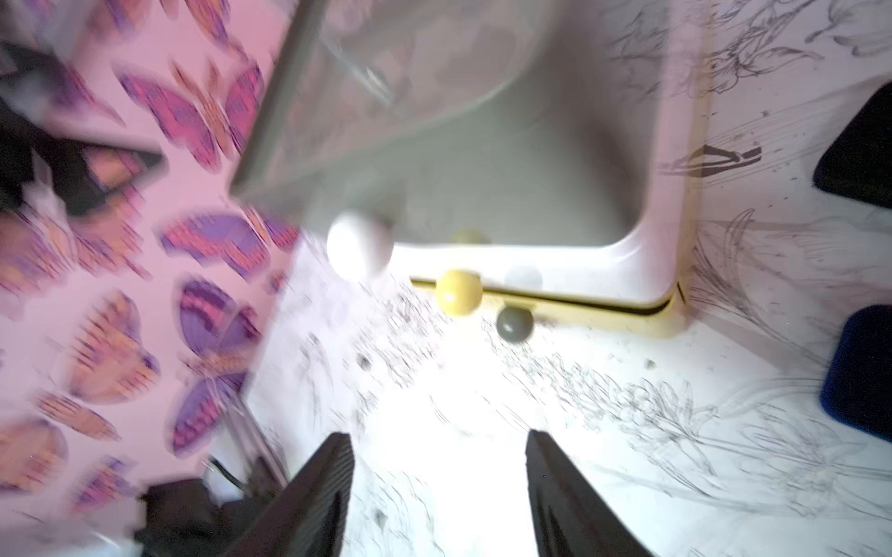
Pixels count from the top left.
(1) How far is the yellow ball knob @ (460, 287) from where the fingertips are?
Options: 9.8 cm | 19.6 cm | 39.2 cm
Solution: 9.8 cm
